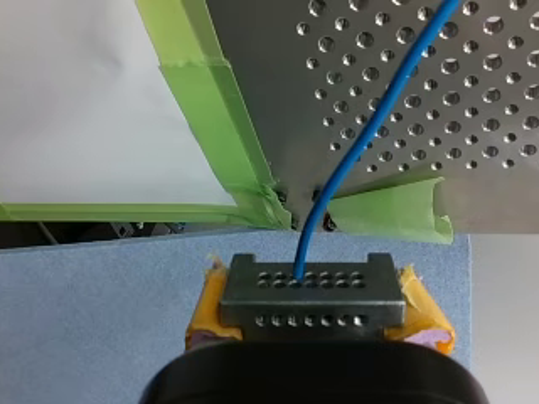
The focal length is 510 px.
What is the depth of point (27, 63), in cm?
32.6
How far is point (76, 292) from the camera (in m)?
0.478
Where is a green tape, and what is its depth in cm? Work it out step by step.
Position in the image: (388, 212)
Edges: (340, 228), (433, 212)
Apparent size = sqrt((433 - 340)^2 + (228 - 212)^2) = 94 px
Physical size: about 6.9 cm
Distance from the camera = focal length * physical size / apparent size = 510 * 6.9 / 94 = 37.4 cm
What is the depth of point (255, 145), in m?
0.336
